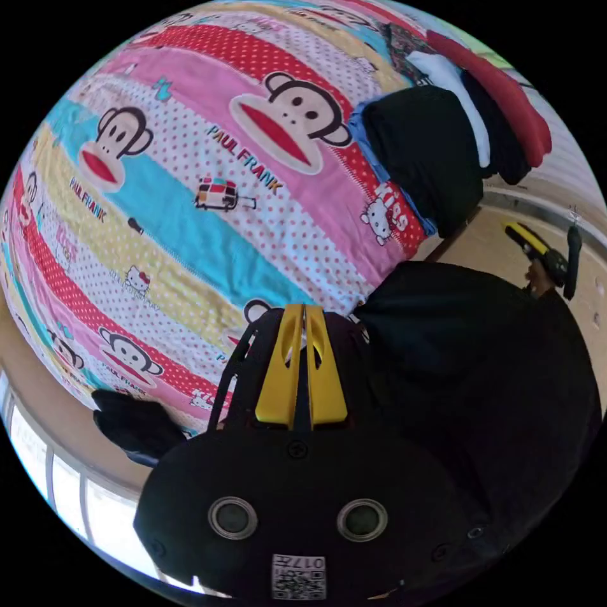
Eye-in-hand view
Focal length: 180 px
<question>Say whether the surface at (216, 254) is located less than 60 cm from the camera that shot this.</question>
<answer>Yes.</answer>
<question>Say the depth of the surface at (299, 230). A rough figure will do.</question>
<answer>From the lens, the surface at (299, 230) is about 27 cm away.</answer>
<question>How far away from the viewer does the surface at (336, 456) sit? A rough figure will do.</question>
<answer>In this image, the depth of the surface at (336, 456) is roughly 4 cm.</answer>
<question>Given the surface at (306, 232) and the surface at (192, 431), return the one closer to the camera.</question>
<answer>Between the surface at (192, 431) and the surface at (306, 232), the nearer to the camera turns out to be the surface at (306, 232).</answer>
